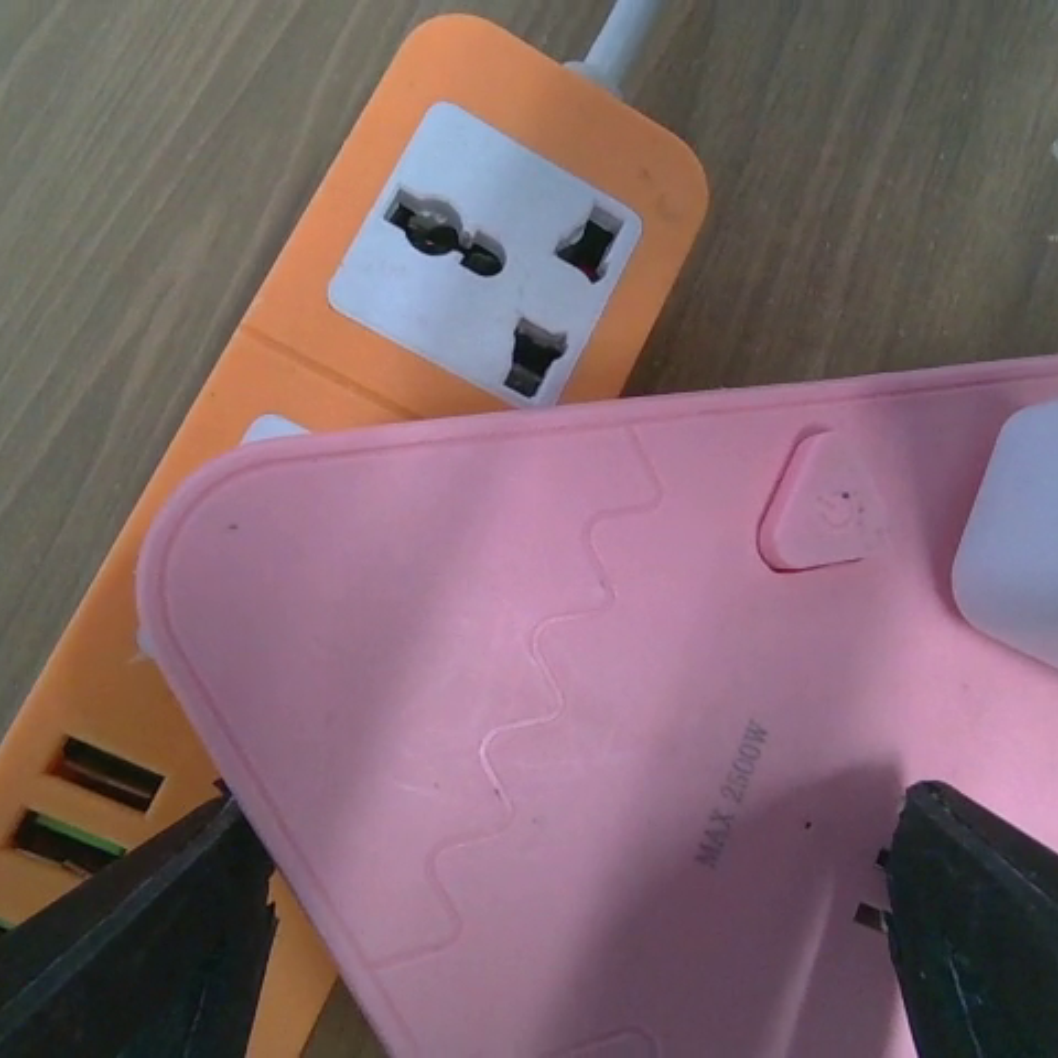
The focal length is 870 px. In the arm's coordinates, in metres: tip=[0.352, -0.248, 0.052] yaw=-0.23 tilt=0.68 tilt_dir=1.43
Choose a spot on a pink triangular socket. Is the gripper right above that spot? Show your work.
Pink triangular socket: at (596, 640)
Where the gripper would land: (576, 848)
Offset right in the image ~ 0.003 m
Offset up in the image ~ 0.021 m
Image right, in the arm's axes = (cos(yaw), sin(yaw)) = (cos(-0.23), sin(-0.23)) = (0.974, -0.228)
Image up, in the arm's axes = (-sin(yaw), cos(yaw)) = (0.228, 0.974)
Move = offset right * image right + offset up * image up = 0.003 * (0.974, -0.228) + 0.021 * (0.228, 0.974) = (0.008, 0.020) m
Target = tip + move = (0.352, -0.248) + (0.008, 0.020) = (0.360, -0.228) m
Length of the move = sqrt(0.008**2 + 0.020**2) = 0.022 m
Lined up (within 0.02 m)? 0.022 >= 0.02, so no
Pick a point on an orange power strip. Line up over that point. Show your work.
Orange power strip: at (311, 331)
Where the gripper would land: (576, 848)
Offset right in the image ~ -0.033 m
Offset up in the image ~ 0.064 m
Image right, in the arm's axes = (cos(yaw), sin(yaw)) = (cos(-0.23), sin(-0.23)) = (0.974, -0.228)
Image up, in the arm's axes = (-sin(yaw), cos(yaw)) = (0.228, 0.974)
Move = offset right * image right + offset up * image up = -0.033 * (0.974, -0.228) + 0.064 * (0.228, 0.974) = (-0.018, 0.070) m
Target = tip + move = (0.352, -0.248) + (-0.018, 0.070) = (0.334, -0.178) m
Length of the move = sqrt((-0.018)**2 + 0.070**2) = 0.072 m
Lined up before the move (within 0.02 m)? 0.072 >= 0.02, so no
